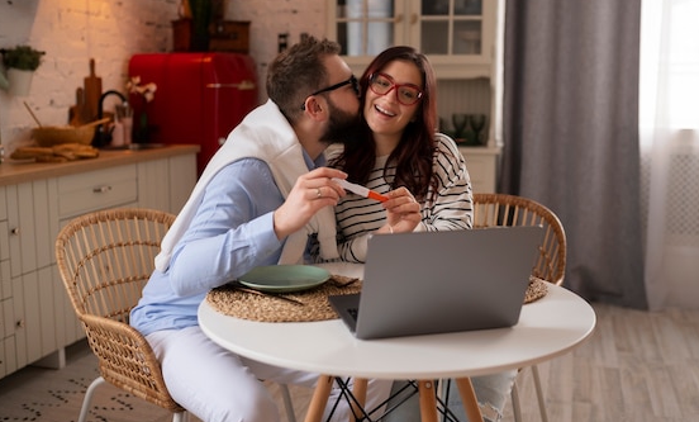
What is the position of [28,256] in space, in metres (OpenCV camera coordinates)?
(-1.18, 0.17, 3.23)

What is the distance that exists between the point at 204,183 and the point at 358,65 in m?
2.54

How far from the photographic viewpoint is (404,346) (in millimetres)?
1515

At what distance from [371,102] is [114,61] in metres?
2.48

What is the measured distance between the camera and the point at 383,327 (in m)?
1.53

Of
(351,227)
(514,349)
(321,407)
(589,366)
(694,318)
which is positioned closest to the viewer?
(514,349)

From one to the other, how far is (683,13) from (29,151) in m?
3.05

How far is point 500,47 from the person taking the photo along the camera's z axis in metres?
4.51

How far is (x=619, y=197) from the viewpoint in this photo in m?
4.41

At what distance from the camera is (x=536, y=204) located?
2770 millimetres

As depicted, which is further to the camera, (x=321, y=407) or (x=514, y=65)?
(x=514, y=65)

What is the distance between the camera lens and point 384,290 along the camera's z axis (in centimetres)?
146

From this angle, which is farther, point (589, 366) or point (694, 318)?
point (694, 318)

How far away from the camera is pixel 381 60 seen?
2.38m

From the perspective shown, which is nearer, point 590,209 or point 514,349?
point 514,349

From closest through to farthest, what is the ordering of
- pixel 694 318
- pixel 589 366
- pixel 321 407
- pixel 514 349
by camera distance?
pixel 514 349
pixel 321 407
pixel 589 366
pixel 694 318

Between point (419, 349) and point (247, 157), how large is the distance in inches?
28.5

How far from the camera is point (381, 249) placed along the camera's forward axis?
1.42m

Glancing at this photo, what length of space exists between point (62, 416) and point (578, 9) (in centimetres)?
301

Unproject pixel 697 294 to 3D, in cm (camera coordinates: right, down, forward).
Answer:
(174, 42, 441)

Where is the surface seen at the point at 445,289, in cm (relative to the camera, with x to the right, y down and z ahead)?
(16, 13, 150)

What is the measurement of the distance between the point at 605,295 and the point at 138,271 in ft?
7.68

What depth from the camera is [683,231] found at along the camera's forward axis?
174 inches
